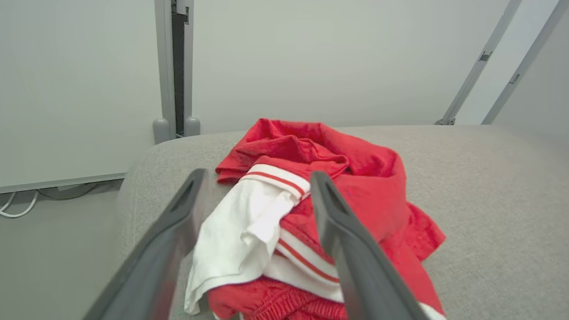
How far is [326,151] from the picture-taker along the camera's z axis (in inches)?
9.63

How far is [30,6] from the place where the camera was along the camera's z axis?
1.322ft

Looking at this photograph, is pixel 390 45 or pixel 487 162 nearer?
pixel 487 162

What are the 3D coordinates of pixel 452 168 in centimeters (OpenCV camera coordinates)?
(27.3, 1.4, 44.2)

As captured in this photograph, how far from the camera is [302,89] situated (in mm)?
772

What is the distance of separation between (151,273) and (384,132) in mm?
550

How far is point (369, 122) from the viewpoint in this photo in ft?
3.26

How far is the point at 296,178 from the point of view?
206 millimetres

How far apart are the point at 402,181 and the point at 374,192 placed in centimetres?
3.3

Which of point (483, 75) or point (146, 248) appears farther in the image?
point (483, 75)

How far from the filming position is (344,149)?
0.791 feet

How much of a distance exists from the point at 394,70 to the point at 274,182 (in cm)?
82.3

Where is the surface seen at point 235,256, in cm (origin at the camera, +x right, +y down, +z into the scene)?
(-3.4, 6.7, 17.5)

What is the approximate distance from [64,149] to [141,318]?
722mm

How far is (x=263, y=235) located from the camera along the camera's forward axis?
0.515 feet

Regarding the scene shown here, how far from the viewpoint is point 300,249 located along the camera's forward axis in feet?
0.53

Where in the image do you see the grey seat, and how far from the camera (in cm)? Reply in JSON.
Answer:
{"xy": [497, 215], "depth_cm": 35.5}

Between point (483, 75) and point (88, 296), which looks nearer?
point (88, 296)
